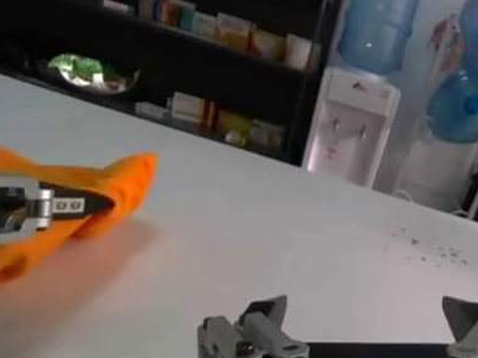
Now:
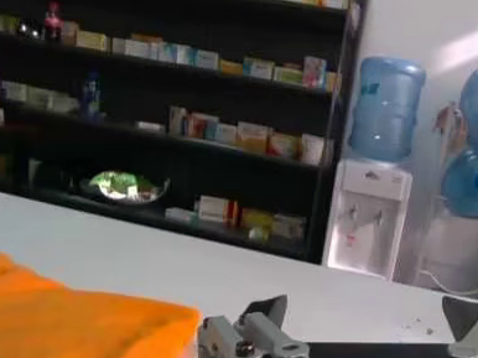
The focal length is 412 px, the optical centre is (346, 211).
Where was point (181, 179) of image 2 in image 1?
[152, 71]
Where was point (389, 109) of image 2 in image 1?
[384, 15]
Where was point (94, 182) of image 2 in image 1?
[53, 65]
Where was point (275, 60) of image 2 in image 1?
out of view
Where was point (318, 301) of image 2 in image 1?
[304, 203]
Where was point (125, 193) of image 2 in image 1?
[90, 81]
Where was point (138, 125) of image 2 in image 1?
[102, 3]
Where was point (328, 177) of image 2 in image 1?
[313, 85]
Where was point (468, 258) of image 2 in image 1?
[445, 182]
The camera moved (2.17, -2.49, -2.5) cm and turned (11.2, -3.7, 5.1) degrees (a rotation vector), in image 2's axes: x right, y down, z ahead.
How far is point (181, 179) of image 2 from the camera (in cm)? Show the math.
Match in image 1: (152, 71)
Lens distortion: small
With the camera's turn undone = (152, 71) rotated by (-11.2, 3.7, -5.1) degrees = (183, 174)
Shift in y = 174 - 179 = -5 px, too small to triangulate
Estimated depth: about 205.8 cm
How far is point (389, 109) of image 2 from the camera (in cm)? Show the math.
Match in image 1: (384, 15)
Lens distortion: small
With the camera's turn undone = (384, 15) rotated by (-11.2, 3.7, -5.1) degrees = (394, 102)
Shift in y = 102 - 109 = -7 px, too small to triangulate
Estimated depth: about 157.9 cm
